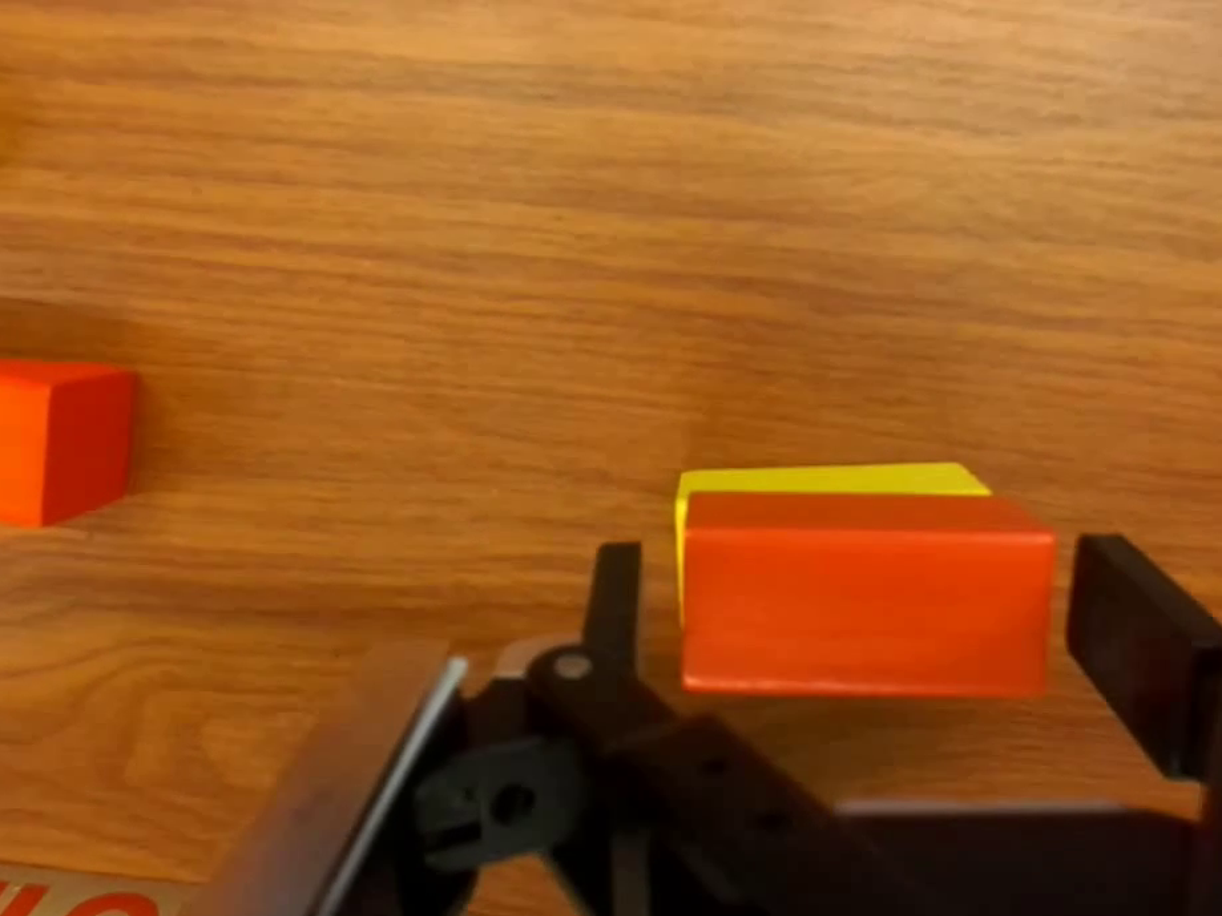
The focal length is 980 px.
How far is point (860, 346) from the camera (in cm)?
21.1
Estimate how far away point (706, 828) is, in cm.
8.6
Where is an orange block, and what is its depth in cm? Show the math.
Pixel: (867, 608)
Opposite edges: (684, 592), (1049, 597)
Size in pixels = √((1049 − 684)² + (597 − 592)²) = 365 px
True size ≈ 5.5 cm
Distance = focal length × true size ÷ size in pixels = 980 × 5.5 ÷ 365 = 14.8 cm
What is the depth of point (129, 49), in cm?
20.4
